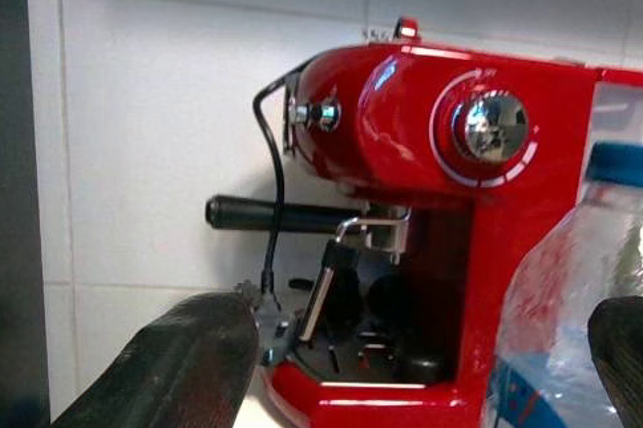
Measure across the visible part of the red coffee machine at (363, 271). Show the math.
Real size ≈ 28.0 cm
Endpoints: (285, 415), (484, 53)
Size in pixels = sqrt((484 - 285)^2 + (415 - 53)^2) = 413 px
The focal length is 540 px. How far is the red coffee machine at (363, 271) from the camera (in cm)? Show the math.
Distance = focal length * real size / size in pixels = 540 * 28.0 / 413 = 36.6 cm
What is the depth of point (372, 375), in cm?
41.0
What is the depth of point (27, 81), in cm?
46.5
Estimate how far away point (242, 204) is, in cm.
41.4
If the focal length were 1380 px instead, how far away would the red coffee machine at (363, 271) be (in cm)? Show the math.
Distance = focal length * real size / size in pixels = 1380 * 28.0 / 413 = 93.6 cm
